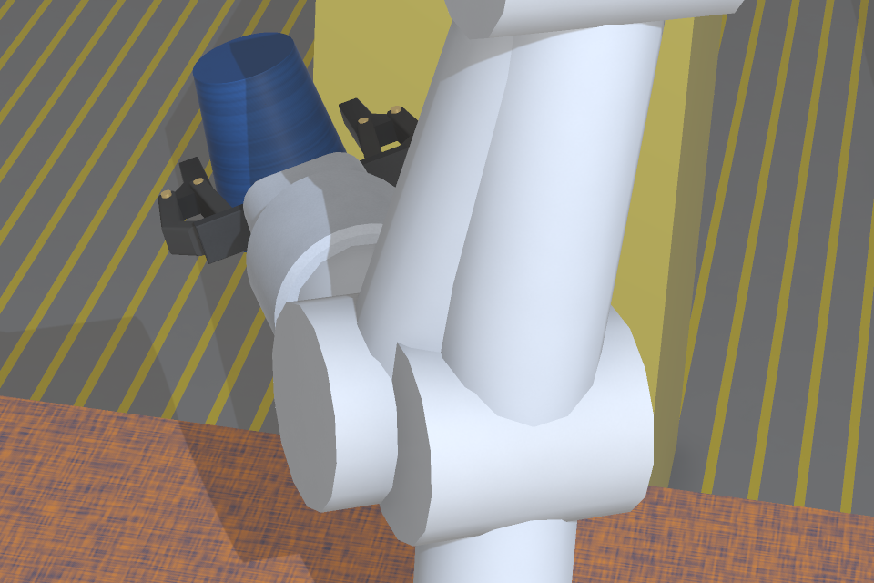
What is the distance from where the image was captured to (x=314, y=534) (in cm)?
126.6

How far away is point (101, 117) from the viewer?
3.080 meters

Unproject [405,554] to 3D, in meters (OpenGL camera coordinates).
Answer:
(-0.013, -0.111, -1.256)

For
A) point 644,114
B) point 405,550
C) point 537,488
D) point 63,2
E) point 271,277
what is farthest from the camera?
point 63,2

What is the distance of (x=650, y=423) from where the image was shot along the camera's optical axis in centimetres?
106.0

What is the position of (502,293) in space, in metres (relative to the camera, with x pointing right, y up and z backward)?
(0.022, -0.001, -1.010)

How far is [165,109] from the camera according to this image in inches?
122.22

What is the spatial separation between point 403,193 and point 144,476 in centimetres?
31.9

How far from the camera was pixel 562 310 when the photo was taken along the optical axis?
1.013 meters

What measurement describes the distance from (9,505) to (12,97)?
1881 mm

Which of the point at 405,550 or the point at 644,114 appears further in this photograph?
the point at 405,550

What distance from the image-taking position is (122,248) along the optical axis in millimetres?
2836

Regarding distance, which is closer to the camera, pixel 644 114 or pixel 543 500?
pixel 644 114

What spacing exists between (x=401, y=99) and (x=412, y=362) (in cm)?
101.3

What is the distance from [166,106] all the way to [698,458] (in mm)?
824

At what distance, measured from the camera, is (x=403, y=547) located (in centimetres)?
126.1

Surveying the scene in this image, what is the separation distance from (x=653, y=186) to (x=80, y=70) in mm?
1264

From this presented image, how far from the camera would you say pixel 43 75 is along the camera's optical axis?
3163 mm

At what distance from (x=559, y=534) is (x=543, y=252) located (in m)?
0.133

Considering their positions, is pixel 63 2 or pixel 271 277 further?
pixel 63 2

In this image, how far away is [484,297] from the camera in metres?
1.015

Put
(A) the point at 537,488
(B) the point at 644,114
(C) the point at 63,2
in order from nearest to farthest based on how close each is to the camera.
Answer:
(B) the point at 644,114 < (A) the point at 537,488 < (C) the point at 63,2

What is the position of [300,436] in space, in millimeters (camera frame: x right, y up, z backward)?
(-50, -54, -1101)
